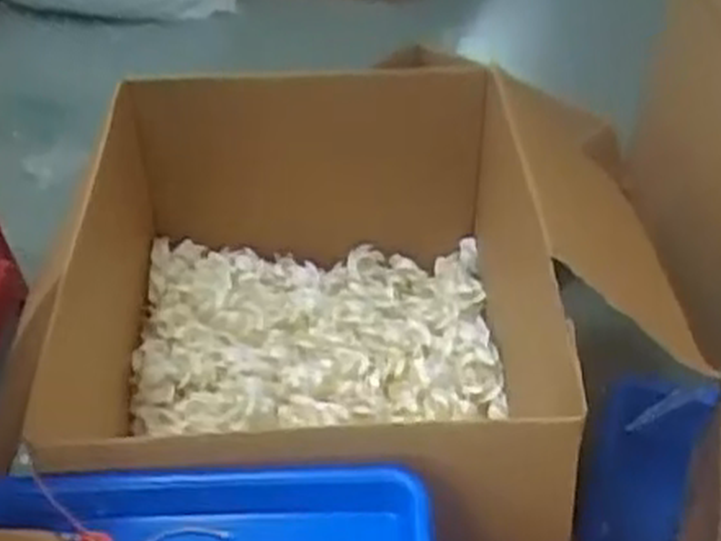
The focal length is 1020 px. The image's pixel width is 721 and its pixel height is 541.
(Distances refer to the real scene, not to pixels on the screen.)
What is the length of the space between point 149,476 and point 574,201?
900 mm

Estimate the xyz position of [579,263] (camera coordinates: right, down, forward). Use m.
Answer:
(0.329, -0.010, 1.537)

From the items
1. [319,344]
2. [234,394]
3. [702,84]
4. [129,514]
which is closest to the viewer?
[129,514]

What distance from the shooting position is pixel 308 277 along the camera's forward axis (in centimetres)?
123.6

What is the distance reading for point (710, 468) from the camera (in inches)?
32.80

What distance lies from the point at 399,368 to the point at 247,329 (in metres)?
0.178

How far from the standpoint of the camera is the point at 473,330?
1.174m

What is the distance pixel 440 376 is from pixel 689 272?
20.34 inches

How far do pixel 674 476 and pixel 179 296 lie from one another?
0.578m

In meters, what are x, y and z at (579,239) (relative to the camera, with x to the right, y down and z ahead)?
(0.322, -0.046, 1.504)

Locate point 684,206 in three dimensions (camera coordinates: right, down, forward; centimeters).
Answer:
(44.7, -8.8, 141.7)

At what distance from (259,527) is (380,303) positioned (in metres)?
0.554

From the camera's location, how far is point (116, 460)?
2.365 ft

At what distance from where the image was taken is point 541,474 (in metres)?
0.754

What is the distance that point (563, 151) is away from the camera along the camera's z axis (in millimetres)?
1390

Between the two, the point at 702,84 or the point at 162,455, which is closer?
the point at 162,455

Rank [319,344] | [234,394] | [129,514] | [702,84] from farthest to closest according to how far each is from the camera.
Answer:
[702,84] → [319,344] → [234,394] → [129,514]

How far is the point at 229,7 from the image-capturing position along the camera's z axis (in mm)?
2046

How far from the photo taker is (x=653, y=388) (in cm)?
111.7

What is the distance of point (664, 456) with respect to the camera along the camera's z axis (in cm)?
106.0

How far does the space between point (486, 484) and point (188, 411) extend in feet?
1.368

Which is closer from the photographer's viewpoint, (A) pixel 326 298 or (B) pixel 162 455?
(B) pixel 162 455
